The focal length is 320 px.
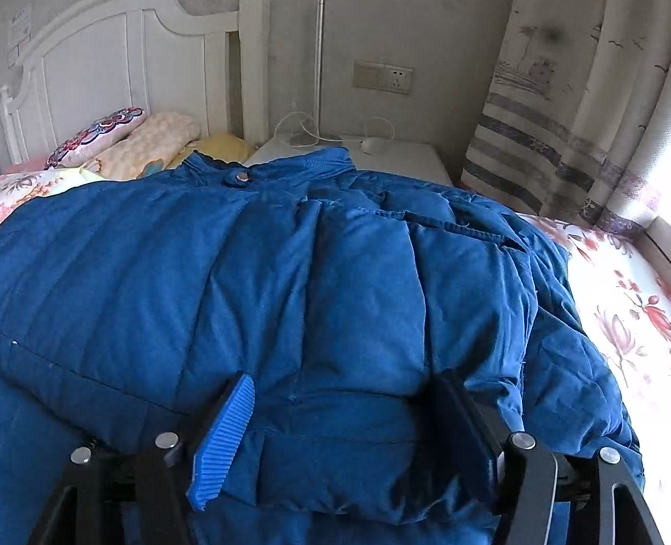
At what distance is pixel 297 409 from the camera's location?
105mm

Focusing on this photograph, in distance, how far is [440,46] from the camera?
72.9cm

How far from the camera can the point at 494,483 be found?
2.26 inches

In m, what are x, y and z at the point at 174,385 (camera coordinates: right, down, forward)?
(-0.063, 0.042, 0.106)

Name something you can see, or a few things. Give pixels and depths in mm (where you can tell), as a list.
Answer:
- striped curtain [575, 111]: 409 mm
- large blue padded jacket [250, 277]: 134 mm
- floral sheet [653, 329]
- white headboard [100, 60]
- white nightstand [394, 159]: 794 mm

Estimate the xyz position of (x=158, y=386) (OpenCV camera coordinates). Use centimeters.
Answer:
(-6.9, 4.3, 10.5)

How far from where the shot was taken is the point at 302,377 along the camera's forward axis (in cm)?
11.1

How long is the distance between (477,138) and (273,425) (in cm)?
77.8

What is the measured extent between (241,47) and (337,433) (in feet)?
3.32

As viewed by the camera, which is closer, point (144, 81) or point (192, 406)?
point (192, 406)

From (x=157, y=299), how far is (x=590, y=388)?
20.5 centimetres

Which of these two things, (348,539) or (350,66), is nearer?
(348,539)

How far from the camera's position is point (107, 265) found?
138 mm

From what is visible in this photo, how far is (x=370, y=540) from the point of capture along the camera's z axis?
77mm

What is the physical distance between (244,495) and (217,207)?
0.15m

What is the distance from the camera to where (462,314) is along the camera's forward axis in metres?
0.12

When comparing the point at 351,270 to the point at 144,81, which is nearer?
the point at 351,270

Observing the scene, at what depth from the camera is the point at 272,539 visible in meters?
0.08
